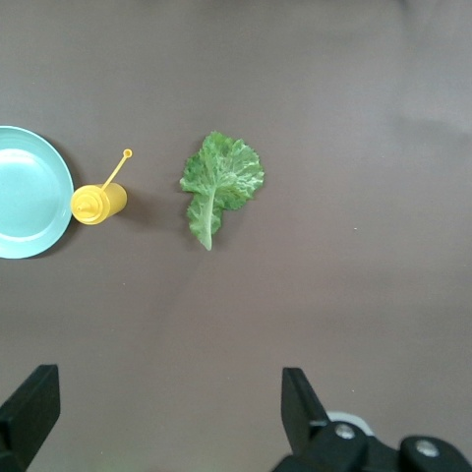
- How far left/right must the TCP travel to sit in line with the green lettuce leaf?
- 0.052 metres right
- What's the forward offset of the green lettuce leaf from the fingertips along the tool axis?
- 0.424 metres
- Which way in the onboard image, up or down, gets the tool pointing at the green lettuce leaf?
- Up
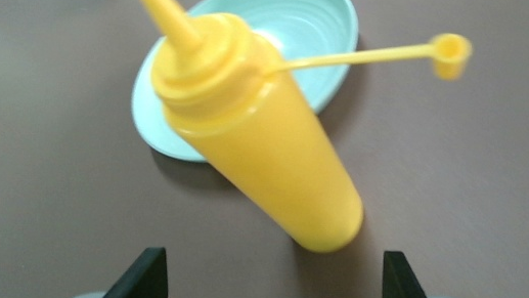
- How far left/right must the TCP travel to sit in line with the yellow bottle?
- 0.008 metres left
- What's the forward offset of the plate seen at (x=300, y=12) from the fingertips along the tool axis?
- 0.207 metres
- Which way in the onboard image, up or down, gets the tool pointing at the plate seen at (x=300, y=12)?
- Up
